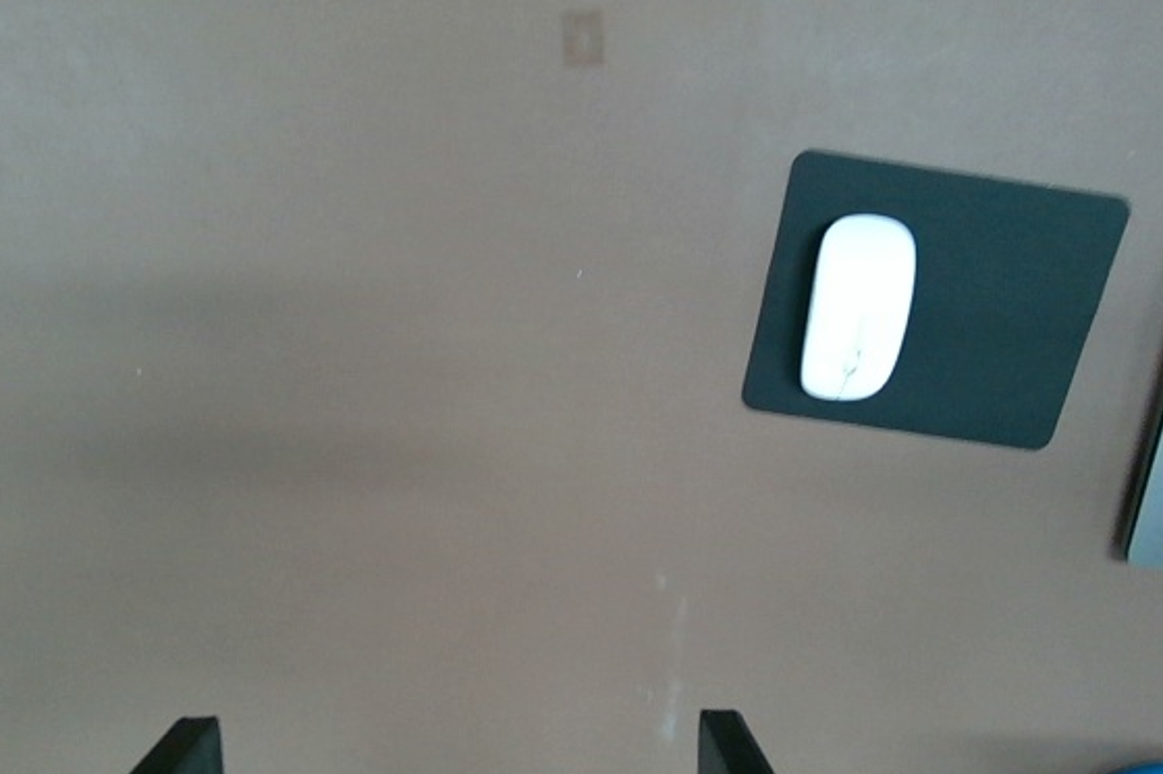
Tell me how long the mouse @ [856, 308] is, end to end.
4.5 in
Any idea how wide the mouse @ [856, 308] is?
2.3 in
